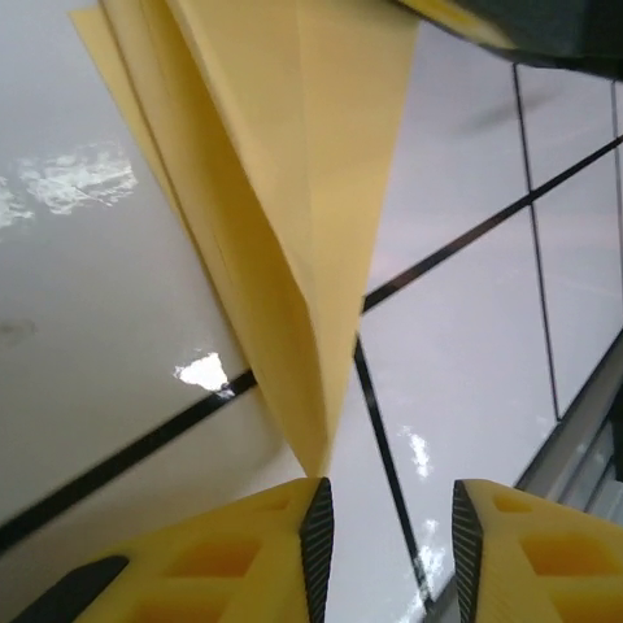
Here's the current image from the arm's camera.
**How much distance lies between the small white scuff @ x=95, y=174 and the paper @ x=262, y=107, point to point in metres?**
0.034 meters.

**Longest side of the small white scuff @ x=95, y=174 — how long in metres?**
0.015 meters.

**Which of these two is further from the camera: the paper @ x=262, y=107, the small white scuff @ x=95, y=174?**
The paper.

